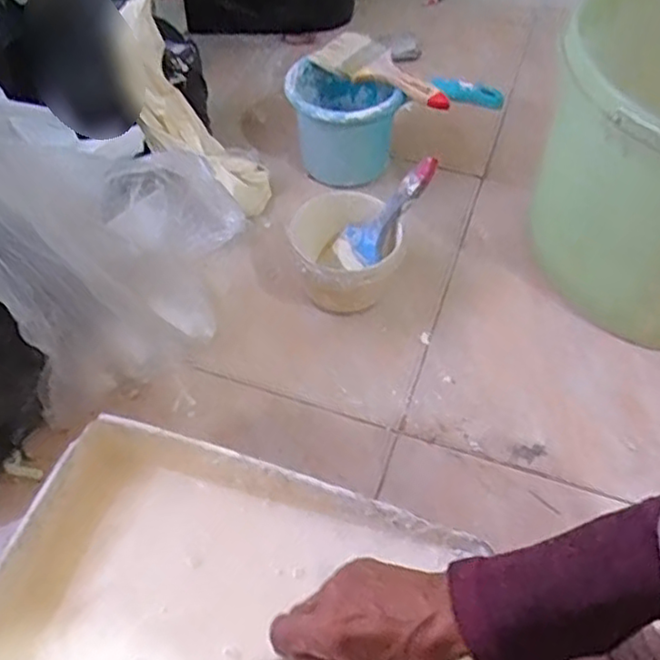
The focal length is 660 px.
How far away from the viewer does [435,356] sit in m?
0.704

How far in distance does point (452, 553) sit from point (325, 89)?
1.977 ft

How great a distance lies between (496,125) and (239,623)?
27.47 inches

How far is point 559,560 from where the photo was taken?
1.314 ft

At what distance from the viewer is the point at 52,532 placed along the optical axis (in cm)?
52.6

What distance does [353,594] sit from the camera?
423mm

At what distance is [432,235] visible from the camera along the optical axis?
0.809 meters

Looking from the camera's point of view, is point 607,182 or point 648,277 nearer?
point 607,182

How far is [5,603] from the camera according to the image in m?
0.491

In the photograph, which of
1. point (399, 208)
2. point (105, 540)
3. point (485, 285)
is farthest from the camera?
point (485, 285)

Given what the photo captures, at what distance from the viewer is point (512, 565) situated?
0.415 metres

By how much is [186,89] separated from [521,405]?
0.578 meters

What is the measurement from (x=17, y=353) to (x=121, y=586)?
9.25 inches

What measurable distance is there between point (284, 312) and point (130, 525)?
280 mm

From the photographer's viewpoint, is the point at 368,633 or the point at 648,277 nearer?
the point at 368,633

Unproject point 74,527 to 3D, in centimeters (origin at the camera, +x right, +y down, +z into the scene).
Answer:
(-20.7, 16.0, 53.6)

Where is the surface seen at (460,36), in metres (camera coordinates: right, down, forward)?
(0.200, -0.449, 1.020)

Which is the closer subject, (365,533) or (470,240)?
(365,533)

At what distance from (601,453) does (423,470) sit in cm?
17.2

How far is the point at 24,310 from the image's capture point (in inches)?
20.78

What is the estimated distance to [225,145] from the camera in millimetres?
848

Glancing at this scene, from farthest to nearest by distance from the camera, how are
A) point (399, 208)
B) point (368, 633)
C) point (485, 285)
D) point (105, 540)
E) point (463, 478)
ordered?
point (485, 285)
point (399, 208)
point (463, 478)
point (105, 540)
point (368, 633)

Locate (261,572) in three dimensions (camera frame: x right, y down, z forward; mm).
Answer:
(-57, 200, 547)
